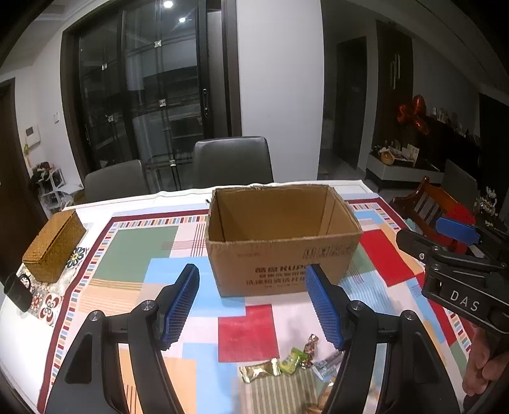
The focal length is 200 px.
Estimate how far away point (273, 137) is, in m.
1.301
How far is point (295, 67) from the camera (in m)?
0.999
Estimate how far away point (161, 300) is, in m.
0.079
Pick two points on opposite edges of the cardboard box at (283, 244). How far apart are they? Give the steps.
Actual span ≈ 19.9 cm
Edge pixels: (281, 186), (286, 293)
Span in pixels = √((286 - 281)² + (293 - 186)²) = 107 px
